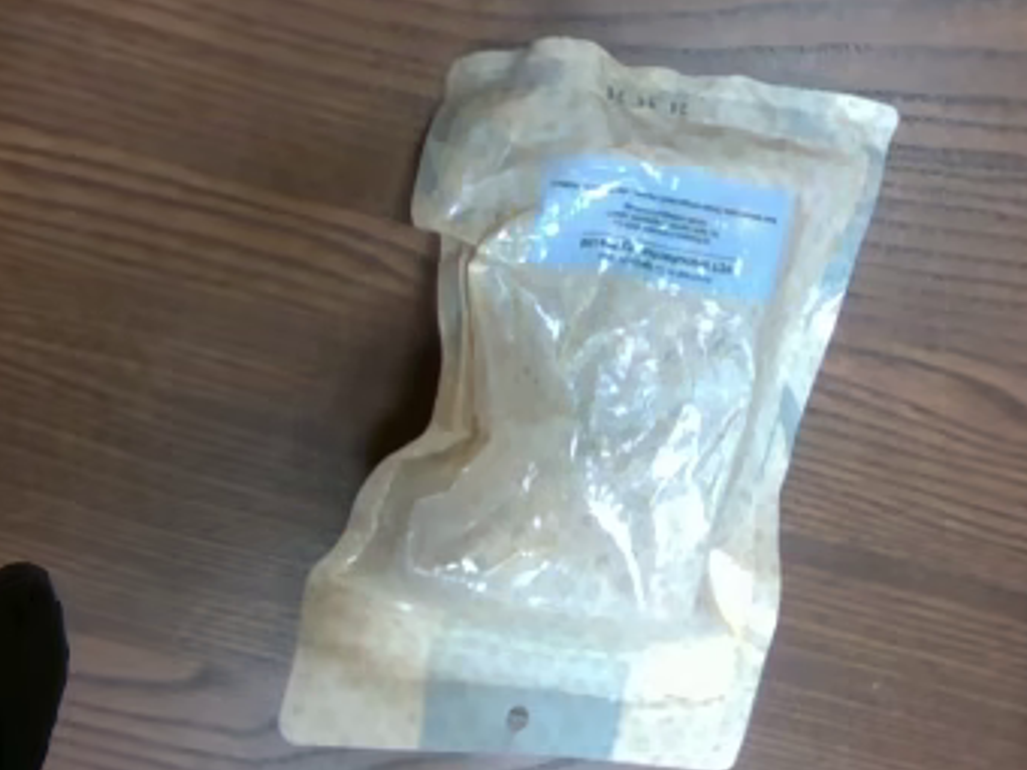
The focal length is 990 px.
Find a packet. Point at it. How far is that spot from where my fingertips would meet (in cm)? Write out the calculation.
Where the fingertips would meet: pixel (554, 626), depth ≈ 9.5 cm
Packet: pixel (542, 596), depth ≈ 29.4 cm
Forward = object depth - fingertip depth = 29.4 - 9.5 = 19.9 cm
Right of the fingertips ≈ -0.6 cm
Down from the fingertips ≈ 6.1 cm
Total distance = √(forward² + right² + down²) = √(19.9² + (-0.6)² + 6.1²) = 20.8 cm
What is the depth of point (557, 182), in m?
0.29
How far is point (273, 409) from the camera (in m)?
0.33
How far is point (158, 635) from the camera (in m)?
0.33
